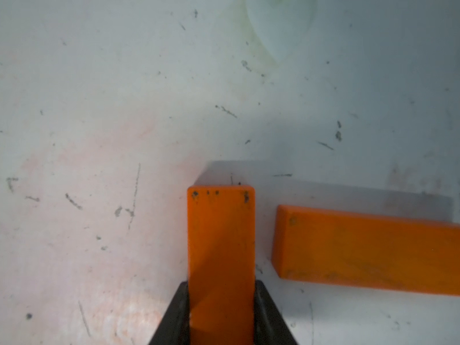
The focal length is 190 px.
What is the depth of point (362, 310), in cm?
9.8
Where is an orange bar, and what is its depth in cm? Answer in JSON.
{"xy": [332, 247], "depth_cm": 8.2}
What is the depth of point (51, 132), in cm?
9.3
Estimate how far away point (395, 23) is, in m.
0.092
